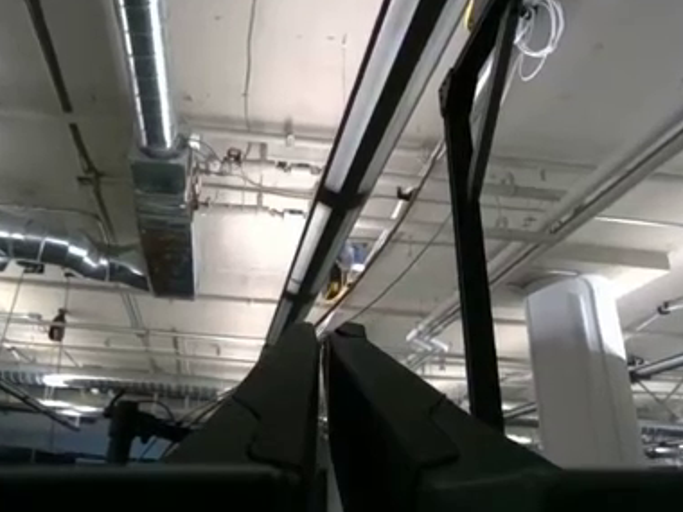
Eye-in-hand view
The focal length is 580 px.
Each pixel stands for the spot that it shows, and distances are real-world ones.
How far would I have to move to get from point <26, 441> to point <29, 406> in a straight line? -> 0.28m
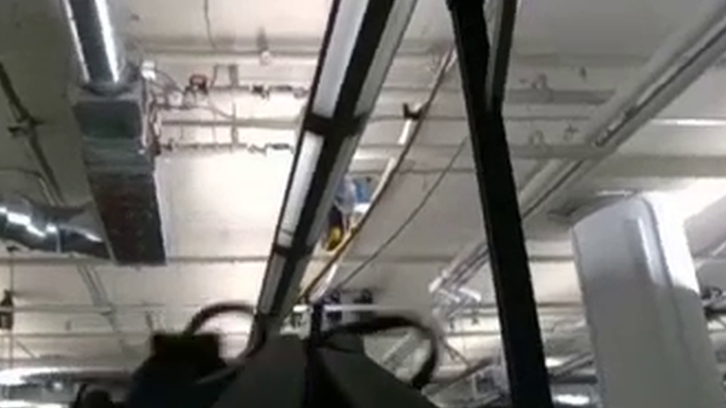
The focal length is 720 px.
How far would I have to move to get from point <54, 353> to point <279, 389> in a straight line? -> 5.13m
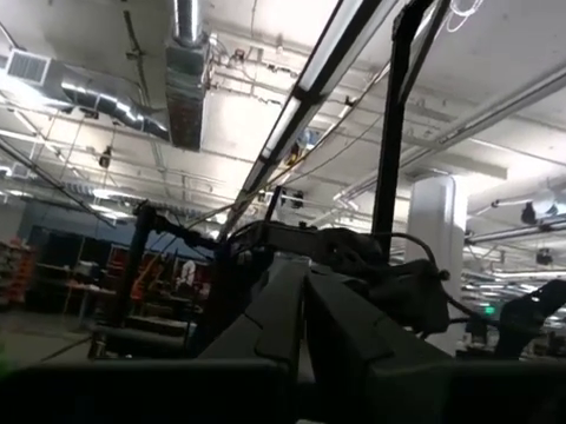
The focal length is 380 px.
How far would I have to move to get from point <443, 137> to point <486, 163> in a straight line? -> 0.74m
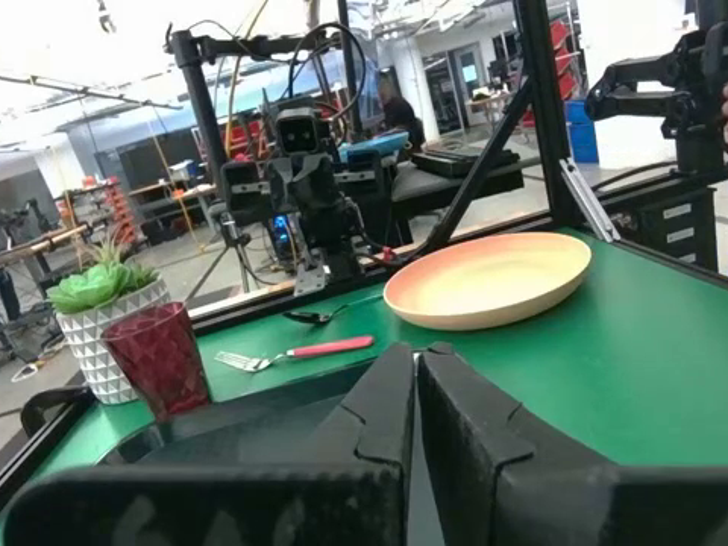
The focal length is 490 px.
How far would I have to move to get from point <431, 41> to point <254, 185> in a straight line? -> 4.88m
